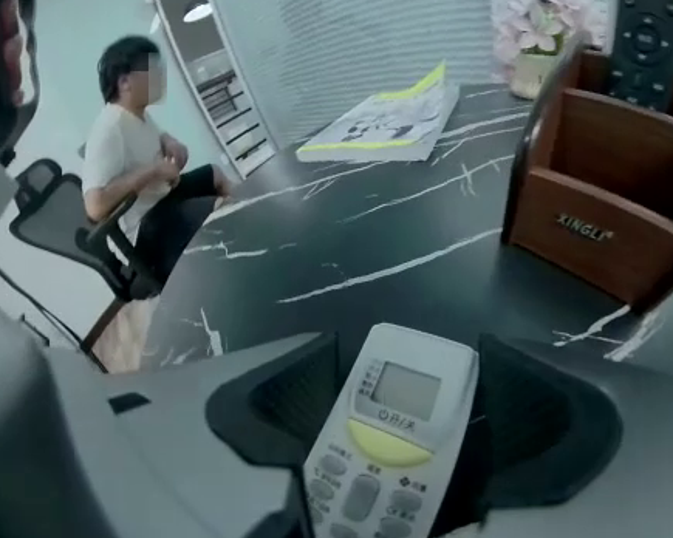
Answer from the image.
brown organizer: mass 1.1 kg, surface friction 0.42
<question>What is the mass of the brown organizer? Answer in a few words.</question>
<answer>1.1 kg</answer>
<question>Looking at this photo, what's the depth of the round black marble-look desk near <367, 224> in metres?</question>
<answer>0.187 meters.</answer>
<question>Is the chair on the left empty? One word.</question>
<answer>No</answer>
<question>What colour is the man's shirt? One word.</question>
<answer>White</answer>
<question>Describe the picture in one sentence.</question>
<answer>A gripper holds a remote control near a dark marble-patterned table with a book and a brown organizer on it, while a person sits in an office chair to the left.</answer>
